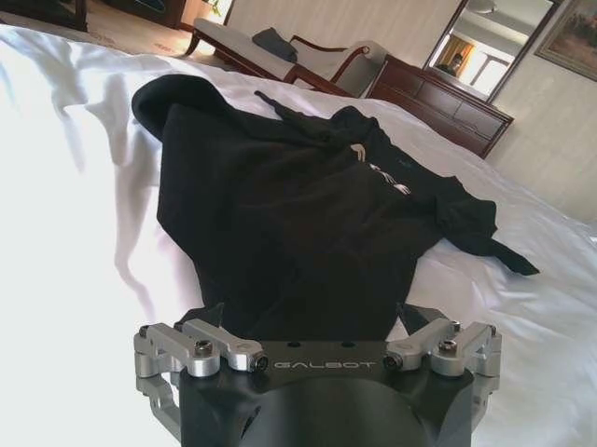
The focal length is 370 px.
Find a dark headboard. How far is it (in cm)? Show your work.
Pixel: (454, 114)
Endpoints: (379, 74), (499, 137)
Span in pixels = √((499 − 379)² + (137 − 74)²) = 136 px
Real span ≈ 111.5 cm
Depth = focal length × real span / span in pixels = 370 × 111.5 / 136 = 303.3 cm
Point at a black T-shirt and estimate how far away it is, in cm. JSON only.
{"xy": [303, 218], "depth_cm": 34.9}
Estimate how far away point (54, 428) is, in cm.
19.8
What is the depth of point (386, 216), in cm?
44.8
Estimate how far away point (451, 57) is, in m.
3.262
